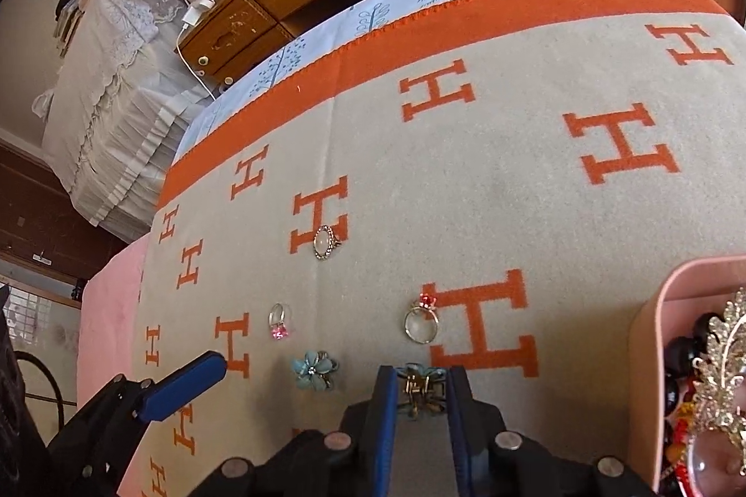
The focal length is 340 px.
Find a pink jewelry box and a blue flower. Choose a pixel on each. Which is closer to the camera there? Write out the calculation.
Pink jewelry box: at (698, 287), depth ≈ 8.2 cm
Blue flower: at (313, 371), depth ≈ 15.6 cm
Compare the depths: 8.2 < 15.6
Answer: pink jewelry box
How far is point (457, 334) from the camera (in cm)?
14.3
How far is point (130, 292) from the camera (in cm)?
66.6
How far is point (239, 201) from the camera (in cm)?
24.8
